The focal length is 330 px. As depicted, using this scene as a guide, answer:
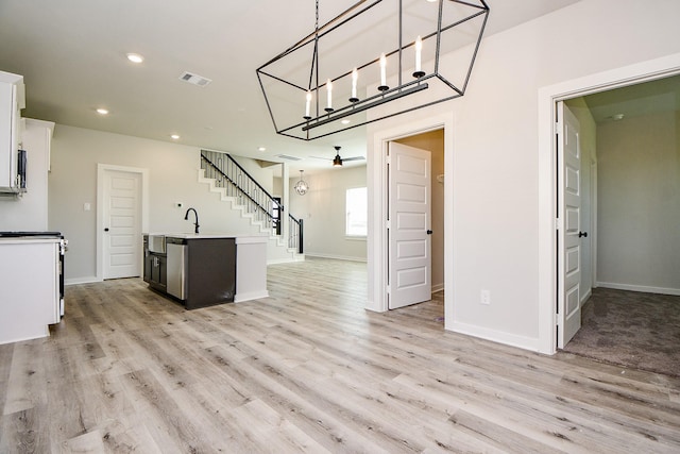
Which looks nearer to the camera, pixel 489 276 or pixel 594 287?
pixel 489 276

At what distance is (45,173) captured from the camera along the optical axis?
14.1 ft

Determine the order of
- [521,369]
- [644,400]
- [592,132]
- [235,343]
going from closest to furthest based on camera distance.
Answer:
[644,400], [521,369], [235,343], [592,132]

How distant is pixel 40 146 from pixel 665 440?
21.0ft

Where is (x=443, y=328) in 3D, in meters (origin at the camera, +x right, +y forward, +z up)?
(1.03, 3.32, -1.01)

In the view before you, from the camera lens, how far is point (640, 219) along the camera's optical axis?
5.24 meters

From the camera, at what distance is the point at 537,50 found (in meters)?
2.73

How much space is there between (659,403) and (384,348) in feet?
5.63

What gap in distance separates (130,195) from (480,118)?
642cm

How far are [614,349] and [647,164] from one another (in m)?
4.05

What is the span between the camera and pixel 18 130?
11.6ft

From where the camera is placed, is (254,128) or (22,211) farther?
(254,128)

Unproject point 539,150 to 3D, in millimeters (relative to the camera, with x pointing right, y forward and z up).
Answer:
(1624, 2713, 624)

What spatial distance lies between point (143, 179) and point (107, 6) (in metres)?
4.49

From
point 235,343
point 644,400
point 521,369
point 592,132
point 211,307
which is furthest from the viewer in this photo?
point 592,132

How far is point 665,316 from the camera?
375 cm

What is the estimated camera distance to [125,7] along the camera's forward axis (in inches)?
103

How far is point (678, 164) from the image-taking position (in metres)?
4.95

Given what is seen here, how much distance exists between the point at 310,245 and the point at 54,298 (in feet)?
27.1

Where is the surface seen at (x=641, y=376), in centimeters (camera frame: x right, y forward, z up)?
(205, 227, -102)

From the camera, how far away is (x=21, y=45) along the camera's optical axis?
315 centimetres

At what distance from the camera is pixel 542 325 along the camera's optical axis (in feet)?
8.84

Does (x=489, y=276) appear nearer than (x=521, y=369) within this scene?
No
